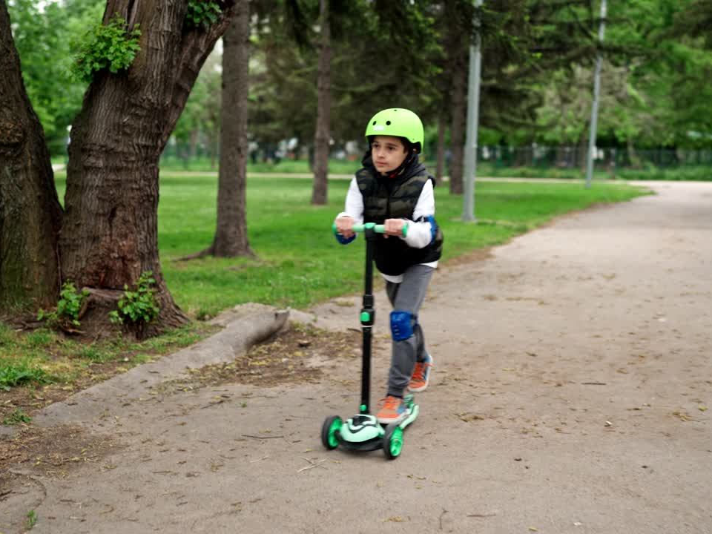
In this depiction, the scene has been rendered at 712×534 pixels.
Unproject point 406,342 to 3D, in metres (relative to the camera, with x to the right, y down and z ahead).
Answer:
(0.29, 0.43, 4.89)

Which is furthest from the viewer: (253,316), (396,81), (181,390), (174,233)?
(396,81)

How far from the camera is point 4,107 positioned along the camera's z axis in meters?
6.53

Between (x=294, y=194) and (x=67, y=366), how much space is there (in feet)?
83.4

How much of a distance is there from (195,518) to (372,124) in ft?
7.38

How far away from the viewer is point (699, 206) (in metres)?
26.5

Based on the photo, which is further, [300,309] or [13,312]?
[300,309]

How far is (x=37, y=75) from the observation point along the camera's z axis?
28938 mm

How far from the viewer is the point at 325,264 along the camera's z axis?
11976mm

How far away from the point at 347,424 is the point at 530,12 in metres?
20.9

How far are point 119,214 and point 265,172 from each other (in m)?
52.4

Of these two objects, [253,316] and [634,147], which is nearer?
[253,316]

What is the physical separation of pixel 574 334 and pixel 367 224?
3.78m

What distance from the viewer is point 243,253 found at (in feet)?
40.2

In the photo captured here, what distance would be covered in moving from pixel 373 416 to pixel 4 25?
170 inches

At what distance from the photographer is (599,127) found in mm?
55176

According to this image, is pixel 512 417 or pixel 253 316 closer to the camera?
pixel 512 417

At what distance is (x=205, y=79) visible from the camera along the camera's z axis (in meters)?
55.0

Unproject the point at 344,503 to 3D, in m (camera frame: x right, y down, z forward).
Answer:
(-0.05, 1.07, 3.84)

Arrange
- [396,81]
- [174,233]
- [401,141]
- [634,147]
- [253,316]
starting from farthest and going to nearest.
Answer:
1. [634,147]
2. [396,81]
3. [174,233]
4. [253,316]
5. [401,141]

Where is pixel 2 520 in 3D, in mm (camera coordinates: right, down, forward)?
(-1504, 1078, 3658)

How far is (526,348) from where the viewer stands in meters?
7.03

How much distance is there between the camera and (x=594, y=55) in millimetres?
23340
